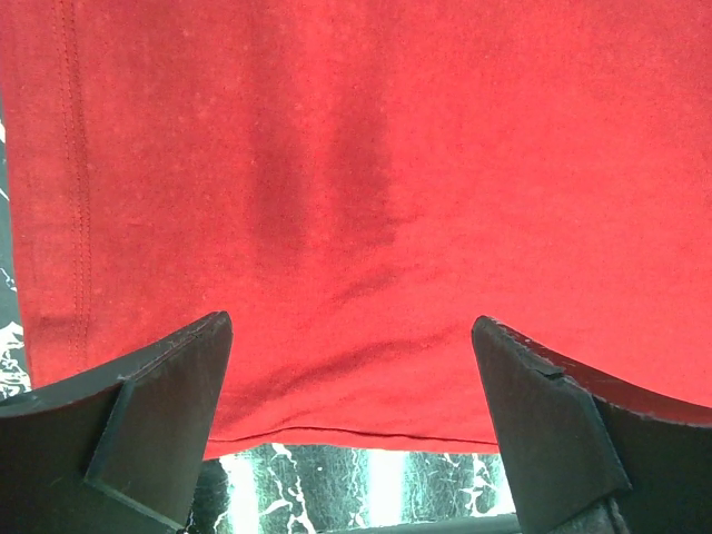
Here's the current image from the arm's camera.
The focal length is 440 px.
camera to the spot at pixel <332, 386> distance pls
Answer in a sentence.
The spot at pixel <332, 386> is at a depth of 24.9 centimetres.

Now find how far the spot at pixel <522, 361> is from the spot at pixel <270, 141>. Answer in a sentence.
The actual distance between the spot at pixel <270, 141> and the spot at pixel <522, 361> is close to 15.5 centimetres.

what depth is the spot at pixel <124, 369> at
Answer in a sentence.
In this image, the depth of the spot at pixel <124, 369> is roughly 9.2 centimetres.

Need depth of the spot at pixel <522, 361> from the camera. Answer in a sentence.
The camera is separated from the spot at pixel <522, 361> by 10.8 centimetres.

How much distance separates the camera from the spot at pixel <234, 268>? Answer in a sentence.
Seen from the camera, the spot at pixel <234, 268> lies at a depth of 22.5 centimetres.

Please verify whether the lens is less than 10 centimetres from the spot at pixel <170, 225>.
No.

